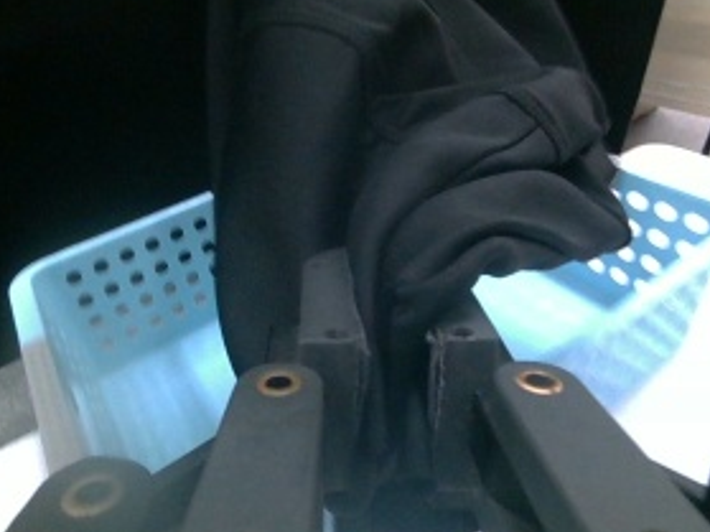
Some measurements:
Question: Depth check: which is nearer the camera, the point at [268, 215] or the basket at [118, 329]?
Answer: the point at [268, 215]

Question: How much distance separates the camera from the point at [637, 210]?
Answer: 28.8 cm

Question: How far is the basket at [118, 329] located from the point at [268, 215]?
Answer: 22.5 cm

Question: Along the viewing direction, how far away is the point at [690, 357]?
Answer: 29.3 cm

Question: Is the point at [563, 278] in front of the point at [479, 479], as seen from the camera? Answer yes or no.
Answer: no

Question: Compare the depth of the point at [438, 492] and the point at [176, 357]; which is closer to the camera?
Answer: the point at [438, 492]

